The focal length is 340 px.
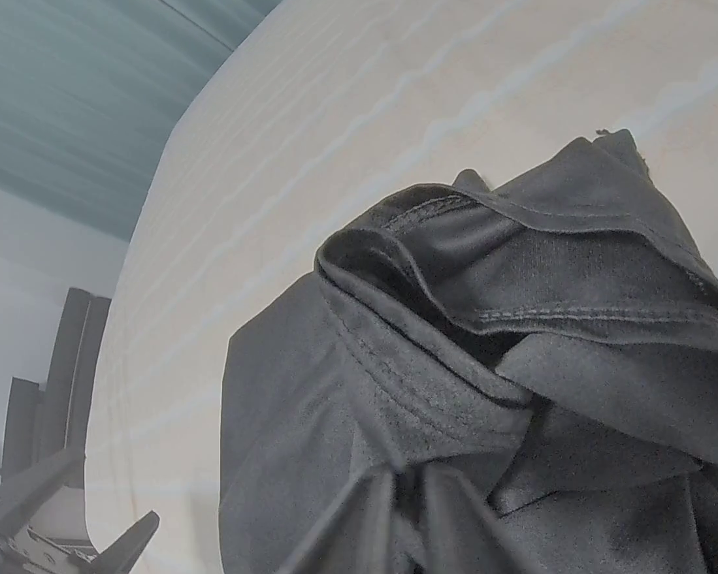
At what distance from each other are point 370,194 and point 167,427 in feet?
1.080

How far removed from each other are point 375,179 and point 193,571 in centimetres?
36.3

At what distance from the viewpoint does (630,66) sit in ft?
0.395

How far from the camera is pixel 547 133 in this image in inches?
5.69

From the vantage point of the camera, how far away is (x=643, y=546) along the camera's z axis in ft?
0.205

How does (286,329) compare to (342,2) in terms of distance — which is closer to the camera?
(286,329)

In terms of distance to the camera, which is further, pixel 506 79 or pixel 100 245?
pixel 100 245

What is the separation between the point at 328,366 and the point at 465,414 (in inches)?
3.42

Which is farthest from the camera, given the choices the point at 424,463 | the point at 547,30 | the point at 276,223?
the point at 276,223

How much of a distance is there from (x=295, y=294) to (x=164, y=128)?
1855 mm

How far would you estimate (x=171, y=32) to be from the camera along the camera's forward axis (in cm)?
115.8

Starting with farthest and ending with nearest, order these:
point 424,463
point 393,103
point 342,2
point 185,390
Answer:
point 342,2, point 185,390, point 393,103, point 424,463

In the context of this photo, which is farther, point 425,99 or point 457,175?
point 425,99

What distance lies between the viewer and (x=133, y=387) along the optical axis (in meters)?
0.468

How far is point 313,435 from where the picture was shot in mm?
160

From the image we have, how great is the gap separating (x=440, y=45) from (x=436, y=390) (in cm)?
25.8

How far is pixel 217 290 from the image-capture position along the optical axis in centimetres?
33.4

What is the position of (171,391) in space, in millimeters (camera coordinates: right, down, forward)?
(-214, 116, 353)

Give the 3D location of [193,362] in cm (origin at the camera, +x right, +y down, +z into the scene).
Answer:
(-17.0, 7.5, 32.9)

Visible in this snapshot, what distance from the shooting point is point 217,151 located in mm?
537

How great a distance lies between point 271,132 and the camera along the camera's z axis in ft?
1.262

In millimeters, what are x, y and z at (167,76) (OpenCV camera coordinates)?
(-905, -961, 1324)

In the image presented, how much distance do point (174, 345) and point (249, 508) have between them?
26.2 centimetres
